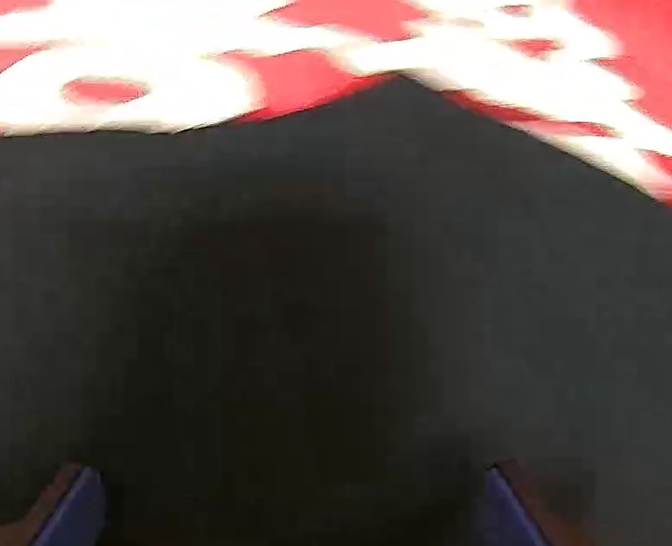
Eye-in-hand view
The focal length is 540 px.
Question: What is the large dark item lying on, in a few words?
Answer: a red and white patterned surface

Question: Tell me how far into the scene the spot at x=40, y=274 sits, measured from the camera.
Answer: 12.6 cm.

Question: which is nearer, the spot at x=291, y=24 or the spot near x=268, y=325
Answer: The spot near x=268, y=325.

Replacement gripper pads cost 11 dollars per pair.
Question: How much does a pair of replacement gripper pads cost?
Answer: A pair of replacement gripper pads costs 11 dollars.

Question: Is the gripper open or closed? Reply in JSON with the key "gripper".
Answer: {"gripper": "open"}

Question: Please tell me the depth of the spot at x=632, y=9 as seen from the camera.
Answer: 29.9 cm.

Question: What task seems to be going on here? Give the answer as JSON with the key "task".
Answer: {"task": "handling a dark piece of fabric"}

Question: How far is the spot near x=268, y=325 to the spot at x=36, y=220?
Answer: 7.2 cm.

